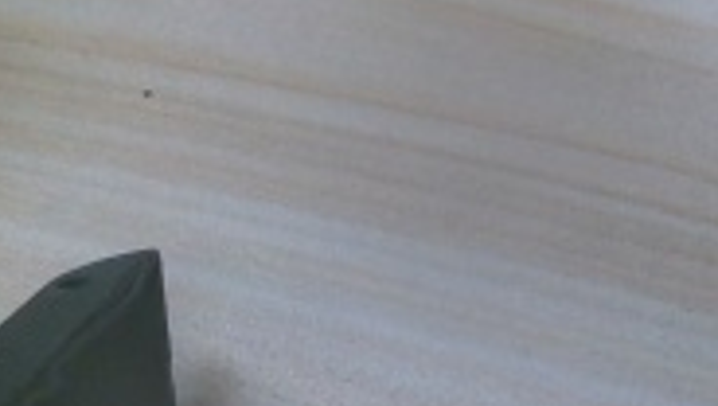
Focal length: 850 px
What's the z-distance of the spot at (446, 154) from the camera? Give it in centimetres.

About 12.2 centimetres.

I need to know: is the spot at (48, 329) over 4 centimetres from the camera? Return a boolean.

true

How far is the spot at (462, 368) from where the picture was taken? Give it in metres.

Roughly 0.105 metres from the viewpoint.

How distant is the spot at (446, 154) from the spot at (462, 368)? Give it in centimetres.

Approximately 3.3 centimetres.

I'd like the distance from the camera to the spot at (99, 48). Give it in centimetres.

That's 13.7 centimetres.

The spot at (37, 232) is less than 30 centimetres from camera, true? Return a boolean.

true

